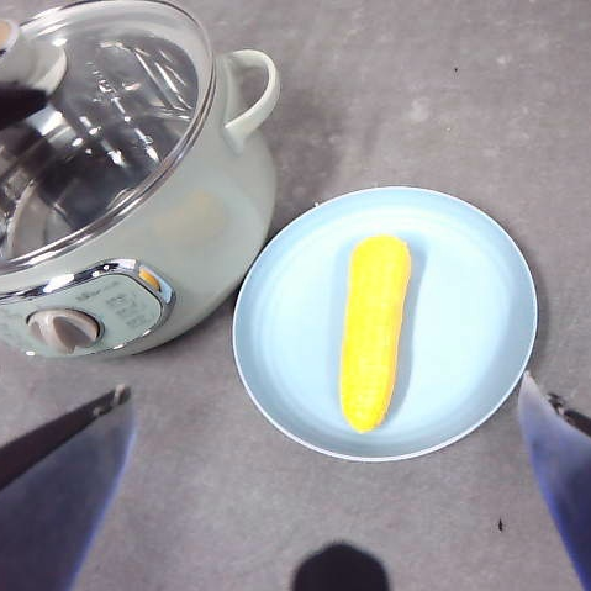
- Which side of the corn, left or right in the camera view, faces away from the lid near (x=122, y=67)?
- Right.
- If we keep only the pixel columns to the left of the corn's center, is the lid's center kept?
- Yes.
